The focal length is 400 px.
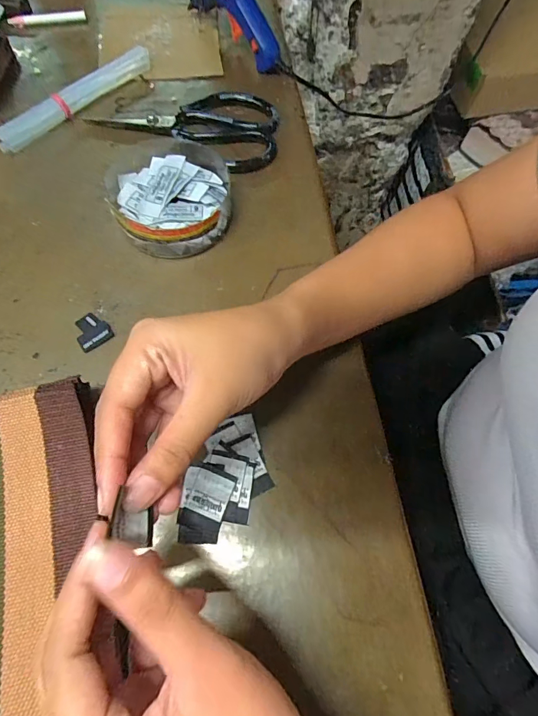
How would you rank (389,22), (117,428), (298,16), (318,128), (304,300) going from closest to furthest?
(117,428), (304,300), (389,22), (298,16), (318,128)

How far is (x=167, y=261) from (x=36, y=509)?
19.6 centimetres

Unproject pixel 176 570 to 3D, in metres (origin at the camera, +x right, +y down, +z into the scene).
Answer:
(-0.054, 0.122, 0.240)

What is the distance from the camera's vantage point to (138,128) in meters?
0.371

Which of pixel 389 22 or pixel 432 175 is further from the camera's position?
pixel 432 175

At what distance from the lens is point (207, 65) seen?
419 millimetres

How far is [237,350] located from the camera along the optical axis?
0.194 m

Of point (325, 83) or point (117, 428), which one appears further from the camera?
point (325, 83)

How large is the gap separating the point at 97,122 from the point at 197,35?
0.184 m

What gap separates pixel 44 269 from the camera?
318mm

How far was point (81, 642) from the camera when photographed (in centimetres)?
14.4

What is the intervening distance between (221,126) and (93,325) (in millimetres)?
234

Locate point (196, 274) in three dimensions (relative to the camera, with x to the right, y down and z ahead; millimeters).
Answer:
(-60, -68, 320)

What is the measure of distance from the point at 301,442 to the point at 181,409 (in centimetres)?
11.8

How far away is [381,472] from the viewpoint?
0.272 metres

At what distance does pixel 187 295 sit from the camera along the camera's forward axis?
31.4 cm

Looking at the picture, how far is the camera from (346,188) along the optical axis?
0.652 metres

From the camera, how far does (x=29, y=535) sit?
22.9 centimetres

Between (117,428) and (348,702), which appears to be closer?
(117,428)

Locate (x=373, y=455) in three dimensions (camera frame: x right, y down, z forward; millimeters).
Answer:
(69, 64, 277)

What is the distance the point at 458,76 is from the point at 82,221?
21.32 inches

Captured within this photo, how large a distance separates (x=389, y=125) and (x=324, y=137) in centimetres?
8.9

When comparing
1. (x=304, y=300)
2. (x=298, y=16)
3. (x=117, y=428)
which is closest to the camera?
(x=117, y=428)
